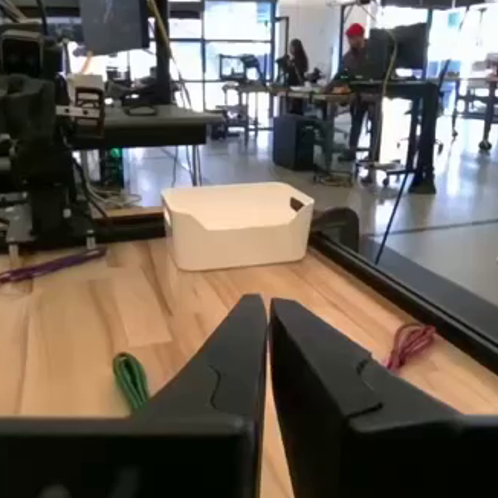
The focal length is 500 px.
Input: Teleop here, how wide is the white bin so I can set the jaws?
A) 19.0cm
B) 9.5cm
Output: A
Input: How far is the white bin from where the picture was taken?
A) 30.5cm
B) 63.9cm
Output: B
